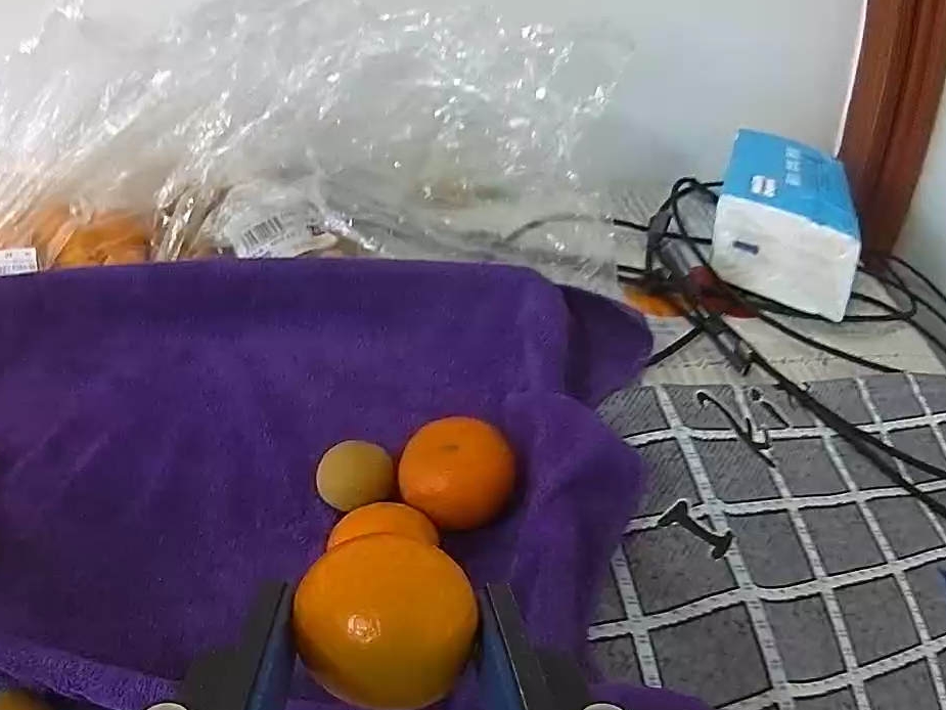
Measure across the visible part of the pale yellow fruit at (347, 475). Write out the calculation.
Real size: about 3.0 cm
Endpoints: (315, 486), (393, 462)
Apparent size = sqrt((393 - 315)^2 + (486 - 462)^2) = 82 px
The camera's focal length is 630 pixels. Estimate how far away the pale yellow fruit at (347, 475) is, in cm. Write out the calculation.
Depth = focal length * real size / apparent size = 630 * 3.0 / 82 = 23.0 cm
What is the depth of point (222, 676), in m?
0.08
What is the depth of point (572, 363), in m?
0.26
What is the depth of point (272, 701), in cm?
8.8
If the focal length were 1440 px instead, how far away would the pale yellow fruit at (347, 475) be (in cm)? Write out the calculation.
Depth = focal length * real size / apparent size = 1440 * 3.0 / 82 = 52.7 cm
